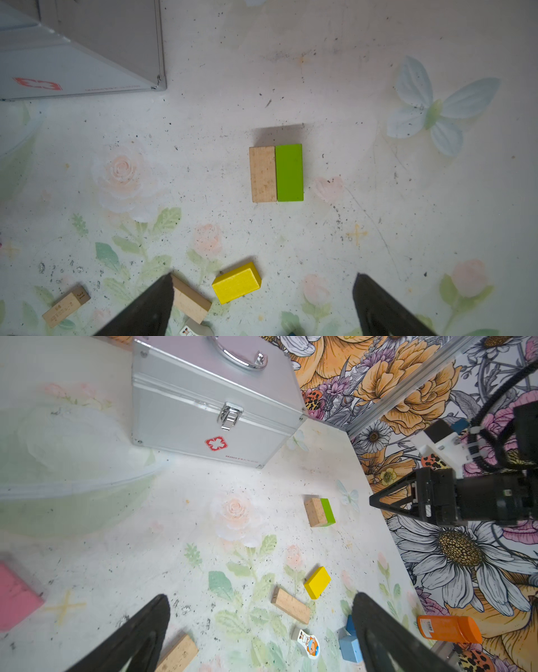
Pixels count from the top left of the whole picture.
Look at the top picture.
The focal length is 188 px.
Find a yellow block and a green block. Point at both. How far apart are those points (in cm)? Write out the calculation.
Yellow block: at (236, 283), depth ≈ 24.9 cm
Green block: at (290, 173), depth ≈ 20.9 cm
Difference across the image ≈ 15.0 cm
Depth difference = 24.9 - 20.9 = 4.0 cm
Straight-line distance = √(difference across the image² + depth difference²) = √(15.0² + 4.0²) = 15.5 cm
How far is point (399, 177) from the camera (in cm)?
22.5
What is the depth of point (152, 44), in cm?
21.8
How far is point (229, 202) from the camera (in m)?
0.253
